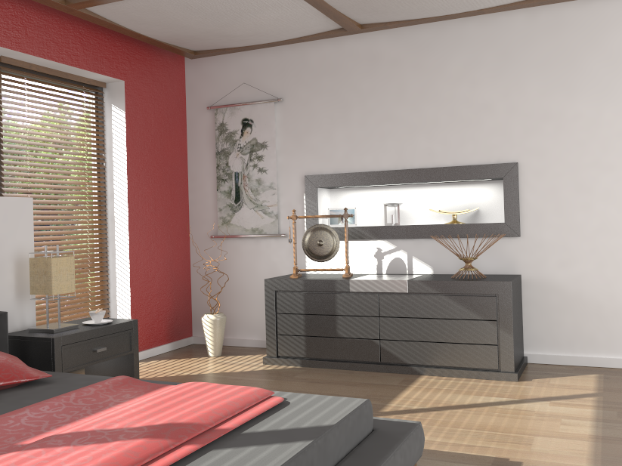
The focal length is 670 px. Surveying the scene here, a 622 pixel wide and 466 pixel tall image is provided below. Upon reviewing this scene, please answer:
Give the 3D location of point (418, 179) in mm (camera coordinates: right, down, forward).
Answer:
(780, -390, 4876)

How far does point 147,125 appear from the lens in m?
5.21

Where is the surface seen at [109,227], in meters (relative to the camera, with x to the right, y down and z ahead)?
(-1.52, -0.04, 5.05)

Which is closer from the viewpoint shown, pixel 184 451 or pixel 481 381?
pixel 184 451

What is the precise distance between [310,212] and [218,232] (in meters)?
0.85

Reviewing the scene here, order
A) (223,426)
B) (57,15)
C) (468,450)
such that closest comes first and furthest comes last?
1. (223,426)
2. (468,450)
3. (57,15)

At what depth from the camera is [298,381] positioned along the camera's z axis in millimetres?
4241

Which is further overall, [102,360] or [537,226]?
[537,226]

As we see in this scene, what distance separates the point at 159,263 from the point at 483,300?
254 centimetres

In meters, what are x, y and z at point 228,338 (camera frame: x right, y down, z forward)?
(-0.68, 0.87, 5.55)

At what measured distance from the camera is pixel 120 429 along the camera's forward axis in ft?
6.99

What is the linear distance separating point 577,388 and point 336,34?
285cm

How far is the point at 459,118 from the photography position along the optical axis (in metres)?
4.76

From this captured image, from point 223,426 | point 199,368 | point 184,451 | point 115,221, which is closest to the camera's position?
point 184,451

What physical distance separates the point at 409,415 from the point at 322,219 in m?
2.16

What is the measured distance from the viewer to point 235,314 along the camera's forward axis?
18.2 feet

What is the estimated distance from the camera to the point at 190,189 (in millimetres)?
5696

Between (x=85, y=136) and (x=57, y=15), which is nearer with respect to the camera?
(x=57, y=15)

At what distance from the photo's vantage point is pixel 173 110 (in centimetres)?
552

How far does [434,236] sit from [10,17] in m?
3.13

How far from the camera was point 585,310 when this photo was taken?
4.46m

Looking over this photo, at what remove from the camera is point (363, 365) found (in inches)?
177

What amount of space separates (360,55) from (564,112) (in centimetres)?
154
